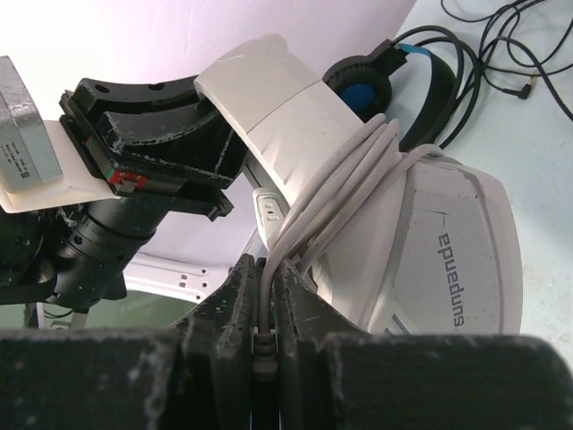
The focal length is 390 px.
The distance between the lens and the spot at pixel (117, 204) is 22 cm.
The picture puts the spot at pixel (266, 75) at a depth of 17 cm.
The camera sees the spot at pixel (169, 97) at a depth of 21 cm.
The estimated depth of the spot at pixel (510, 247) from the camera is 16 cm.
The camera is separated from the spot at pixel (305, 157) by 14 cm.
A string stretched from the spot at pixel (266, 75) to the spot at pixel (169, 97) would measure 8 cm.
